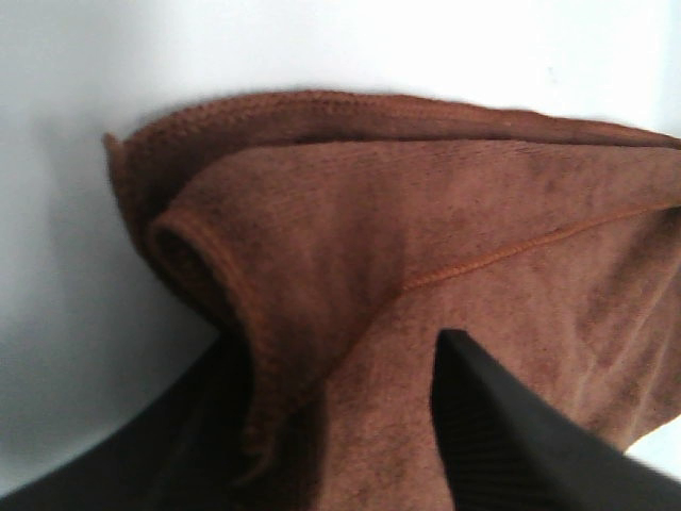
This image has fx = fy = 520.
- Tell me how far into the scene the spot at pixel (x=524, y=465) sits, measured from the camera.
- 0.070 m
- Tell me the distance from the viewpoint to the spot at pixel (x=428, y=347).
- 0.154 m
- How much distance separates the camera from the spot at pixel (x=16, y=283)?
- 0.093 m
